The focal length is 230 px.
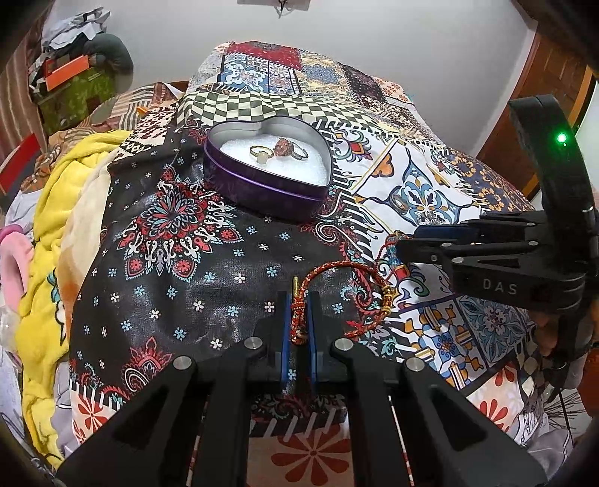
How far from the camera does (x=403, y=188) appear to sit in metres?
0.219

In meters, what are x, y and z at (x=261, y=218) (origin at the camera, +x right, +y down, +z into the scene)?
(-0.027, -0.016, 0.158)

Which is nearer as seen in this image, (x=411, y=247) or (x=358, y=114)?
(x=411, y=247)

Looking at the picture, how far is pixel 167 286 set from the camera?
0.355 ft

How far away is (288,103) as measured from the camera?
253mm

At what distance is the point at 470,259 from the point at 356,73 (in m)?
0.802

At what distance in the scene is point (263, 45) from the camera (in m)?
0.534

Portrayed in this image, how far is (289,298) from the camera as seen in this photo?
112mm

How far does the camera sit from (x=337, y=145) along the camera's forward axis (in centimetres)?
22.5

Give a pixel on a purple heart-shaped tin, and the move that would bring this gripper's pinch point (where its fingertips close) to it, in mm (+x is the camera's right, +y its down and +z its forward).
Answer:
(270,191), offset (-19, -66, 11)

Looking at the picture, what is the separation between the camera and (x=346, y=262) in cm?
14.6

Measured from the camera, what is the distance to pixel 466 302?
0.475ft

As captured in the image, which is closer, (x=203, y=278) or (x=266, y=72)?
(x=203, y=278)

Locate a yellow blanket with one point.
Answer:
(49, 210)

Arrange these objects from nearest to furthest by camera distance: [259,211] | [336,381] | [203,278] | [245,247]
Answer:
1. [336,381]
2. [203,278]
3. [245,247]
4. [259,211]

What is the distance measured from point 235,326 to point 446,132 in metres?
2.261

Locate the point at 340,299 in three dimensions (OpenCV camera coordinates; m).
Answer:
(0.023, 0.033, 0.128)

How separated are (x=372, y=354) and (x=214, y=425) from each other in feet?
0.185

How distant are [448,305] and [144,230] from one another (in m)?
0.215

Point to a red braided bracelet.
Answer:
(339,268)
